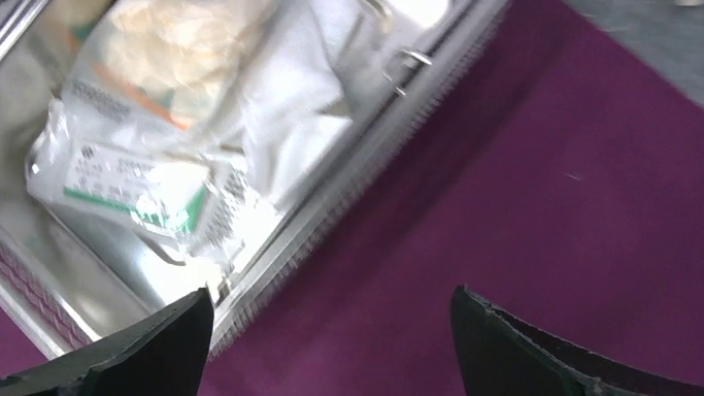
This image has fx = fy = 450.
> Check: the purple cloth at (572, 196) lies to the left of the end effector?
No.
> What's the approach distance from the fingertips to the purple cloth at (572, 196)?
7 cm.
